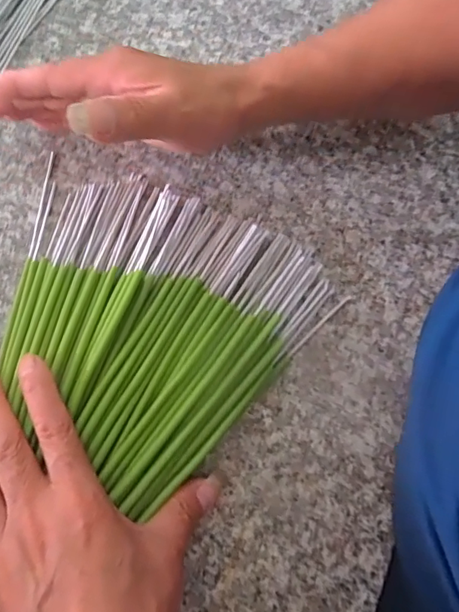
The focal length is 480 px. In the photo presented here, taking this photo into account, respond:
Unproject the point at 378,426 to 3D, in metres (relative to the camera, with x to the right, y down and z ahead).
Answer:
(0.084, 0.071, 0.349)

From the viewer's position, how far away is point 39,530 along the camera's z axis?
0.230m

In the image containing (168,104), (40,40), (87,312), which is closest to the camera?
(168,104)

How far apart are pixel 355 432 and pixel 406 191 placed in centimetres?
17.7

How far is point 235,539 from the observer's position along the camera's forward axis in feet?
1.035

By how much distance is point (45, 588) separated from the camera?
219 mm

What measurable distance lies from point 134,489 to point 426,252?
10.11 inches

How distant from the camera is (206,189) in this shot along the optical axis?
1.127 ft

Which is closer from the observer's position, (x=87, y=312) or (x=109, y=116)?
(x=109, y=116)

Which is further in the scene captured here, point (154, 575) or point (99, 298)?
point (99, 298)

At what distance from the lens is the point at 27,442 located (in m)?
0.253

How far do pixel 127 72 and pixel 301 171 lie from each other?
0.527ft

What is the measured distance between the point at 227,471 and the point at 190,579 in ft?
0.208

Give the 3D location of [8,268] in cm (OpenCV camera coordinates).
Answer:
(-15.5, -2.7, 29.9)

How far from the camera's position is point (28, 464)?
0.245 meters

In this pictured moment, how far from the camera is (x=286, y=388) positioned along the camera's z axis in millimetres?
336

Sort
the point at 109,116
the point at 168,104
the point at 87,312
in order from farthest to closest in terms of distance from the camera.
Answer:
the point at 87,312 > the point at 168,104 > the point at 109,116

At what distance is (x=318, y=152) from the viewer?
37.0cm

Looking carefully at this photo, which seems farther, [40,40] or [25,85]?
[40,40]

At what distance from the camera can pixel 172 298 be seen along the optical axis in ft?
0.999

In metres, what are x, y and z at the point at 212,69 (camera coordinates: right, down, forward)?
(-0.014, -0.141, 0.268)

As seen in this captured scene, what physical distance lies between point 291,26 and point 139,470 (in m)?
0.352

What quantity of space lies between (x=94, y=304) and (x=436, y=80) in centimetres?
25.1
